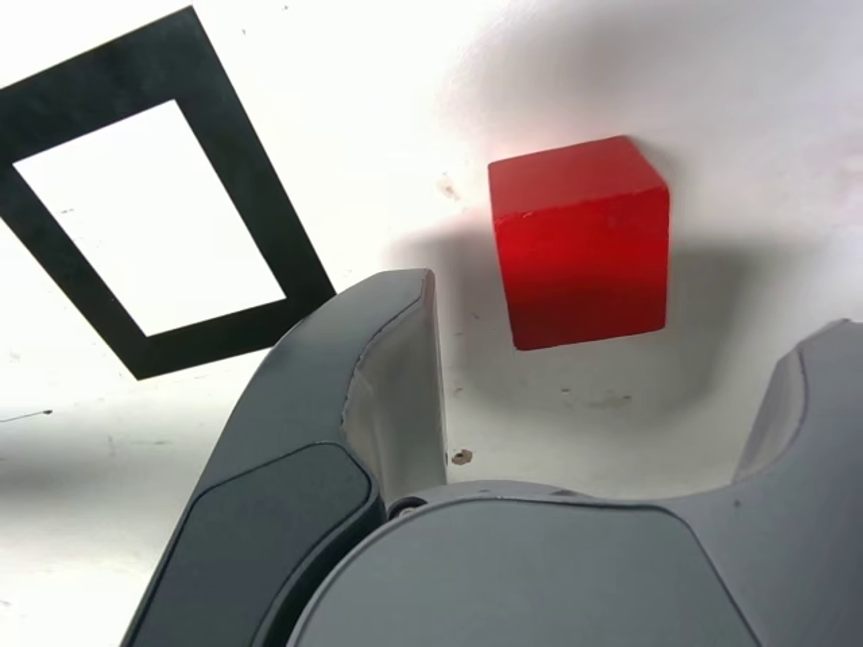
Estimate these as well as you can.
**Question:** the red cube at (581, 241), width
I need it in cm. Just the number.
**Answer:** 3.9

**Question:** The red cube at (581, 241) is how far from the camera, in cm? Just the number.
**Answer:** 12.3

